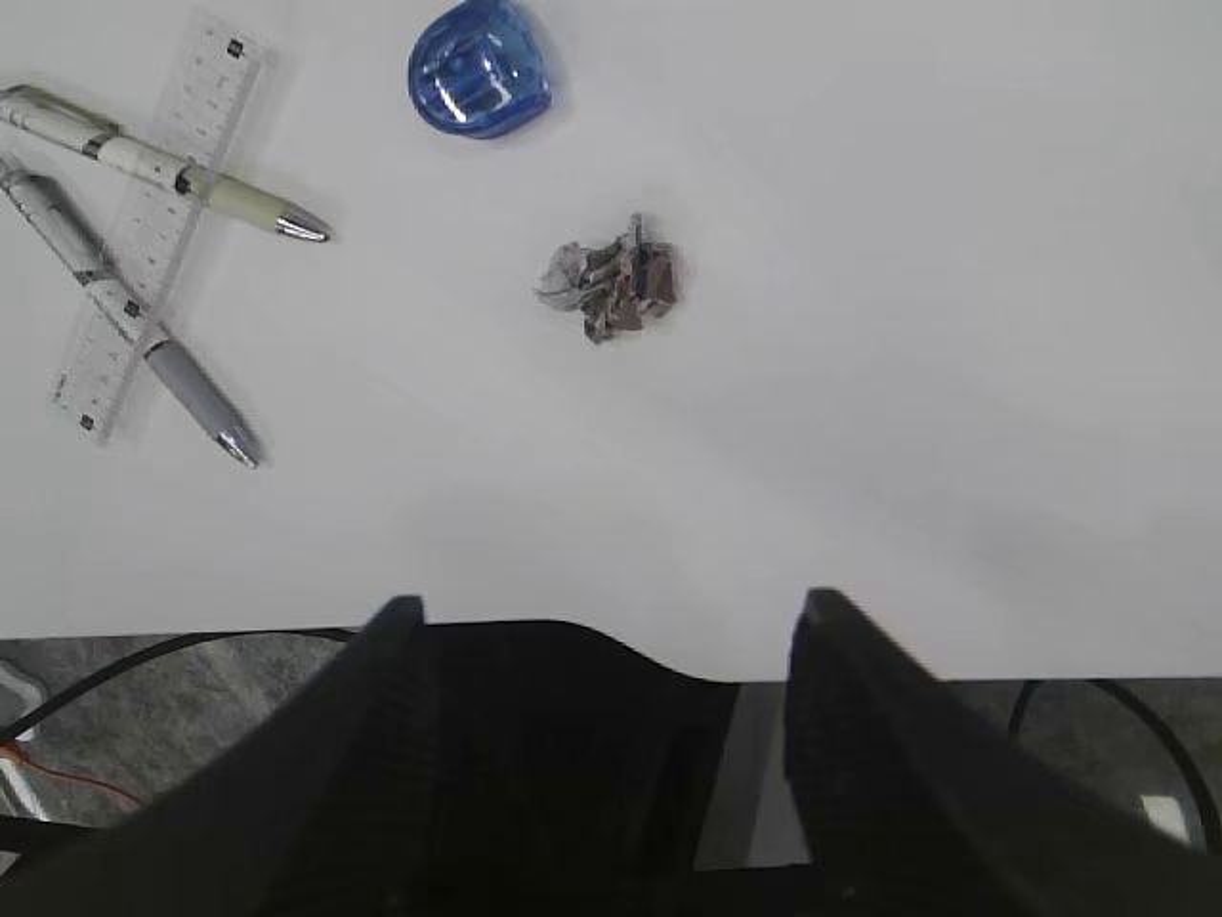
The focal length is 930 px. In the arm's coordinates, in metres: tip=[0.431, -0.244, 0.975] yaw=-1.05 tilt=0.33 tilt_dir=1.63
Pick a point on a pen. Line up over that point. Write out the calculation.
Pen: pixel (31, 109)
Going straight down, the gripper lands at: (769, 344)
Offset right in the picture ≈ -0.265 m
Offset up in the picture ≈ 0.070 m
Picture right, in the arm's axes = (cos(yaw), sin(yaw)) = (cos(-1.05), sin(-1.05)) = (0.498, -0.867)
Picture up, in the arm's axes = (-sin(yaw), cos(yaw)) = (0.867, 0.498)
Move = offset right × picture right + offset up × picture up = -0.265 × (0.498, -0.867) + 0.070 × (0.867, 0.498) = (-0.071, 0.265) m
New position = tip + move = (0.431, -0.244) + (-0.071, 0.265) = (0.360, 0.021) m
Length of the move = √((-0.071)² + 0.265²) = 0.274 m
Lined up already (within 0.02 m)? 0.274 ≥ 0.02, so no
